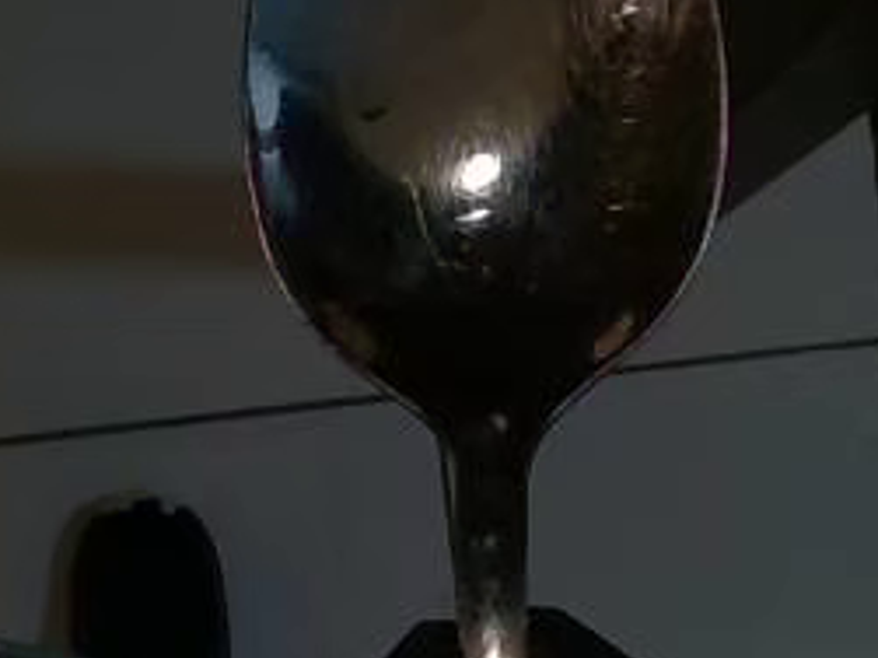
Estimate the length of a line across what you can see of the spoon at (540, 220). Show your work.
Actual size ~ 3.5 cm
Edge pixels: (257, 220), (715, 220)
Apparent size = 715 - 257 = 458 px
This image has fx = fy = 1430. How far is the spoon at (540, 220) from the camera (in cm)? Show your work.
Distance from the camera = focal length * actual size / apparent size = 1430 * 3.5 / 458 = 10.9 cm
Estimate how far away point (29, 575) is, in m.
0.649
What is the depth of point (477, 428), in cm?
11.0
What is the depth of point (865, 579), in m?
0.648
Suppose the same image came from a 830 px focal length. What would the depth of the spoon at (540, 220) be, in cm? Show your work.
Distance from the camera = focal length * actual size / apparent size = 830 * 3.5 / 458 = 6.3 cm
